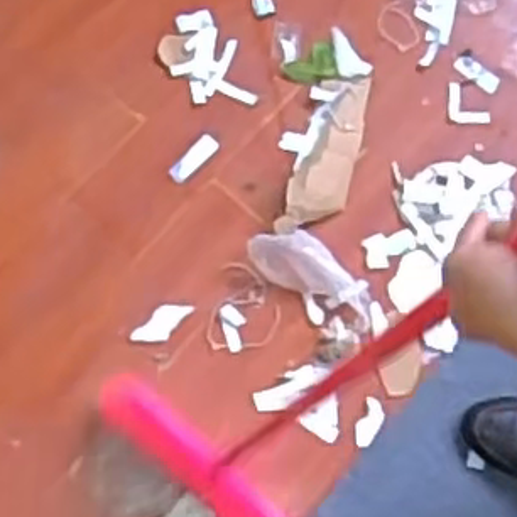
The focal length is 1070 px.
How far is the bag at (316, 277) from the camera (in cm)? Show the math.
Edges: (247, 244), (371, 302)
True size ≈ 18.1 cm
Apparent size = √((371 - 247)² + (302 - 244)²) = 137 px
Depth = focal length × true size / apparent size = 1070 × 18.1 / 137 = 141.4 cm
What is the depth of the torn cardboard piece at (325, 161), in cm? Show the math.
Edges: (350, 79), (306, 227)
True size ≈ 21.3 cm
Apparent size = √((350 - 306)² + (227 - 79)²) = 154 px
Depth = focal length × true size / apparent size = 1070 × 21.3 / 154 = 148.0 cm
